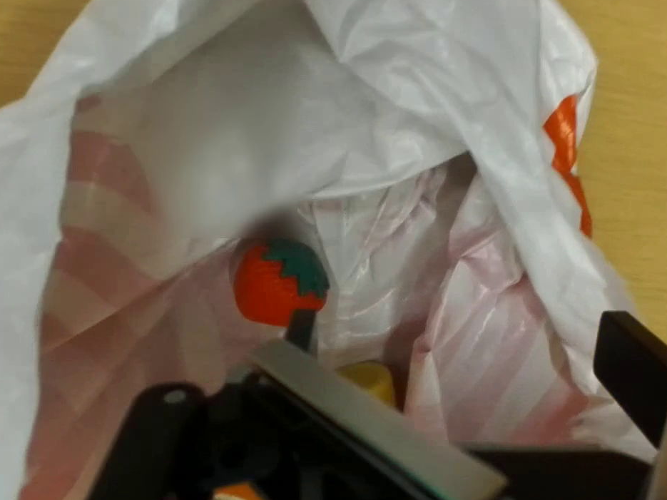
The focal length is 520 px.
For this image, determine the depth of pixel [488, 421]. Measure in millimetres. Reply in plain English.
The distance from the camera to pixel [488, 421] is 275 millimetres.
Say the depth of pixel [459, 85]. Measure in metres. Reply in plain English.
Pixel [459, 85] sits 0.200 metres from the camera.
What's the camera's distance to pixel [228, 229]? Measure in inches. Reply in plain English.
Along the camera's viewing axis, pixel [228, 229] is 10.3 inches out.
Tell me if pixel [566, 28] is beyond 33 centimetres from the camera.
No.
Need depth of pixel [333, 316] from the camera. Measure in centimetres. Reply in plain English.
From where the picture was taken, pixel [333, 316] is about 28.5 centimetres away.
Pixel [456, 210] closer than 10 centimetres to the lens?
No.
